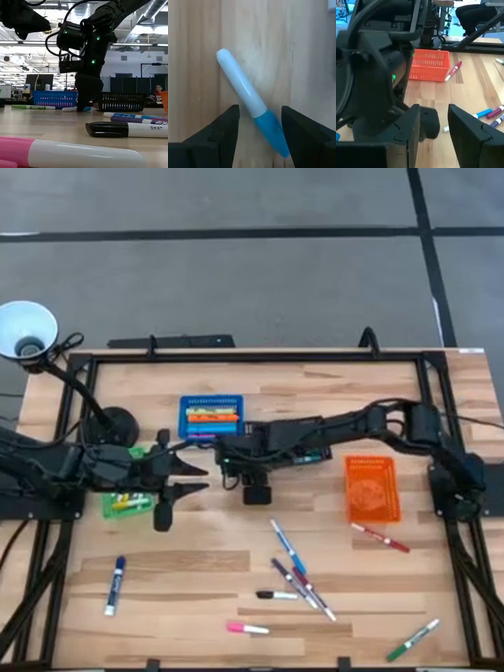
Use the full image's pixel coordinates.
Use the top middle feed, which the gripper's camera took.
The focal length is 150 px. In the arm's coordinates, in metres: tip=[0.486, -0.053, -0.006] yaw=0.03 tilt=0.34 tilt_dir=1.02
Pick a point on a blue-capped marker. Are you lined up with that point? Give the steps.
Blue-capped marker: pixel (249, 101)
Spot straight below the gripper: (259, 110)
Offset right in the picture ≈ -0.008 m
Offset up in the picture ≈ 0.008 m
Picture right, in the arm's axes = (cos(yaw), sin(yaw)) = (cos(0.03), sin(0.03)) = (1.000, 0.030)
Picture up, in the arm's axes = (-sin(yaw), cos(yaw)) = (-0.030, 1.000)
Move = offset right × picture right + offset up × picture up = -0.008 × (1.000, 0.030) + 0.008 × (-0.030, 1.000) = (-0.008, 0.008) m
New position = tip + move = (0.486, -0.053) + (-0.008, 0.008) = (0.478, -0.045) m
Distance to move = √((-0.008)² + 0.008²) = 0.011 m
Lined up (within 0.02 m)? 0.011 < 0.02, so yes
